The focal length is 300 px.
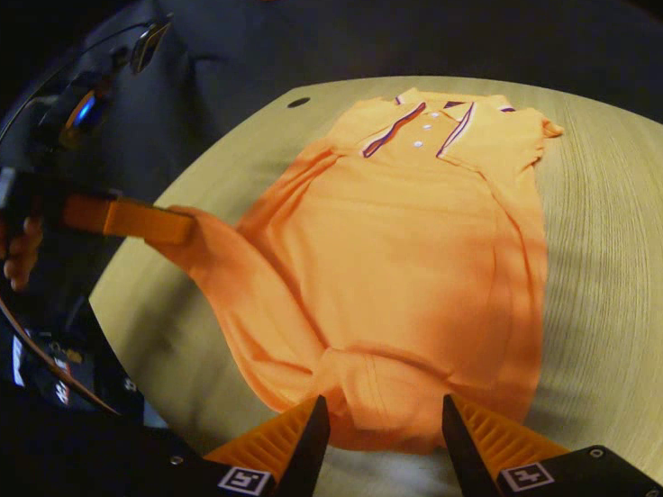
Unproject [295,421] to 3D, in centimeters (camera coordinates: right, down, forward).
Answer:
(-1.9, 8.5, 10.6)

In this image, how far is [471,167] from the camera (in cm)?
24.1

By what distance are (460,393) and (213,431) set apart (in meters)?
0.18

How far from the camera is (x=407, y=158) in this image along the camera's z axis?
0.28 meters

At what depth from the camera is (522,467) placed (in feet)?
0.15

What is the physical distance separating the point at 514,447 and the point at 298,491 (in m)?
0.08

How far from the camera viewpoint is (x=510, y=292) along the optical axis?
6.14 inches

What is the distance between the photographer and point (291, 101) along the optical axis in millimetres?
634

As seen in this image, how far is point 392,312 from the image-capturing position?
17.9 centimetres

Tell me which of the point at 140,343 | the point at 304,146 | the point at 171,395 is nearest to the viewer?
the point at 171,395

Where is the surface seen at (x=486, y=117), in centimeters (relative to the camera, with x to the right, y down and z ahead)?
(18.6, -19.8, 29.6)

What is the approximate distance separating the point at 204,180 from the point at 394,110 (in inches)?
13.21

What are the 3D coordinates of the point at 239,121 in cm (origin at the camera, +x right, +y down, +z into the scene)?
(-29.7, -45.0, 78.9)

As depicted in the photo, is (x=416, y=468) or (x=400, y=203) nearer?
(x=416, y=468)

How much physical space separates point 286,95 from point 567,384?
871 millimetres

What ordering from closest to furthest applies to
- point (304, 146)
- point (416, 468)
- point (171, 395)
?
point (416, 468), point (171, 395), point (304, 146)

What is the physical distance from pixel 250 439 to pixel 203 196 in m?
0.41

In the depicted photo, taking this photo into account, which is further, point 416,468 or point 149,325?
point 149,325

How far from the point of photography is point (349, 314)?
0.19m

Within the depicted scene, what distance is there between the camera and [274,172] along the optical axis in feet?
1.23

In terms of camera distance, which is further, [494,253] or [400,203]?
[400,203]

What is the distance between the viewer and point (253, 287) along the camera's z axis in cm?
21.5

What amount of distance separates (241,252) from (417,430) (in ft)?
0.61
